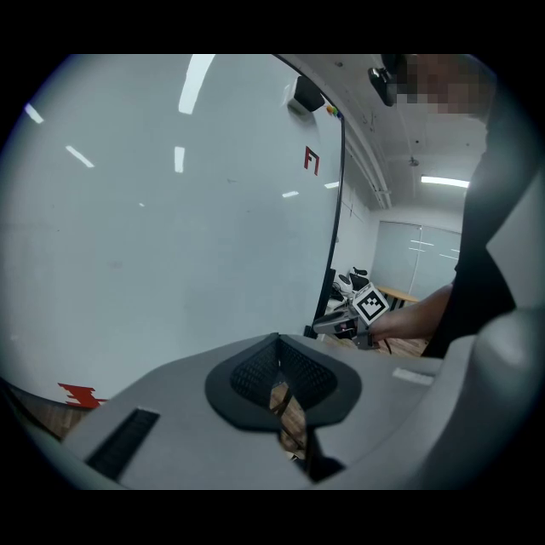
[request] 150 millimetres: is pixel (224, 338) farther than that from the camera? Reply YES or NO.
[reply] YES
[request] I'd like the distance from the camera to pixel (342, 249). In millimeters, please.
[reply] Roughly 2222 millimetres from the viewpoint.
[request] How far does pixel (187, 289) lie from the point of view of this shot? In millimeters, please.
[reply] Roughly 158 millimetres from the viewpoint.
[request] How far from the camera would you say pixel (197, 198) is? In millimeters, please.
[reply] Roughly 136 millimetres from the viewpoint.
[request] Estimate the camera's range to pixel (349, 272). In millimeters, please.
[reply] About 2652 millimetres from the camera.
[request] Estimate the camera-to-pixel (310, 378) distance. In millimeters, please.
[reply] Estimated at 66 millimetres.
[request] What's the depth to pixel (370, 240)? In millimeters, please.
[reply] It's roughly 2898 millimetres from the lens.
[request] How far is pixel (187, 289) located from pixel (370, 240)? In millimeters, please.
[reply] Somewhere around 3932 millimetres.
